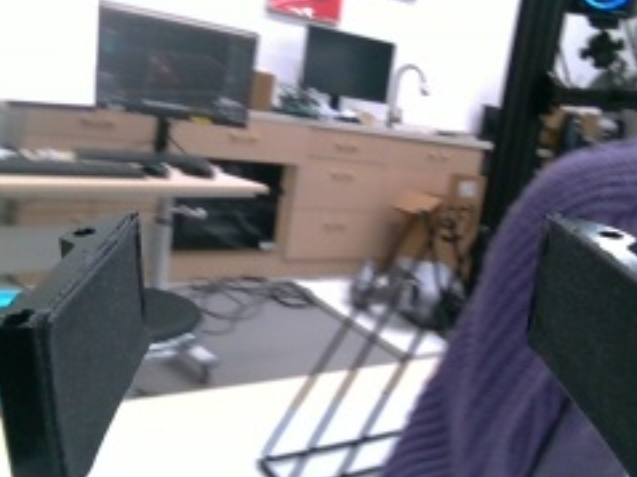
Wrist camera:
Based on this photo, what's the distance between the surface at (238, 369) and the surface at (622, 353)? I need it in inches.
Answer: About 78.2 in.
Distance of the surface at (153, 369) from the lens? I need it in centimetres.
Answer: About 187.2 cm.
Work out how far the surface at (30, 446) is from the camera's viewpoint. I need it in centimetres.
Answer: About 7.3 cm.
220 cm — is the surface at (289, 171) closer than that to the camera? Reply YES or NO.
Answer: NO.
